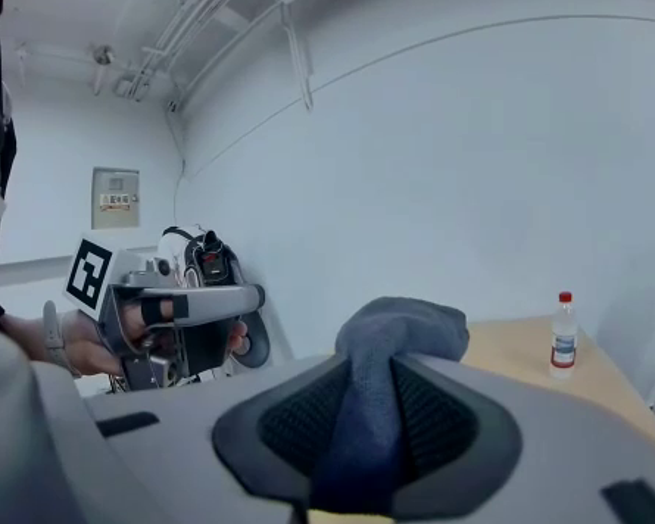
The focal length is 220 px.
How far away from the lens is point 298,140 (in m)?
1.278

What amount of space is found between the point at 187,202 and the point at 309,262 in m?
1.772

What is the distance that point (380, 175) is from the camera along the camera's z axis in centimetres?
100.9

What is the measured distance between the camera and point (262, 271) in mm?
1570

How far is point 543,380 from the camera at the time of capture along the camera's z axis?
0.380m

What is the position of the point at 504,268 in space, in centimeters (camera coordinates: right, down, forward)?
(72.1, 3.8, 74.1)

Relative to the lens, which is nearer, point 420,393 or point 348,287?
point 420,393

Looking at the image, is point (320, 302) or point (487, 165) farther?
point (320, 302)

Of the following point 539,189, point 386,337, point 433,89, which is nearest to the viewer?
point 386,337

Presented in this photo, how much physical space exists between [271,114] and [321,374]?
68.63 inches

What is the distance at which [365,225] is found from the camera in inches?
42.86

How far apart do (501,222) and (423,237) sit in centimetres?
34.4

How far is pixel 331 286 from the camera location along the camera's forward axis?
1.249m

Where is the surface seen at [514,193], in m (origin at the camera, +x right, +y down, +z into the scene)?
(0.743, -0.271, 0.675)

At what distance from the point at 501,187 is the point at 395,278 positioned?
2.067 feet

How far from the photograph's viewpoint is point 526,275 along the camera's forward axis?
0.688m

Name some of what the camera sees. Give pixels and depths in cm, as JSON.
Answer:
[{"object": "cloth", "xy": [395, 330], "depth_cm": 10.8}]

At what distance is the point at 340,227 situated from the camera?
1.173m
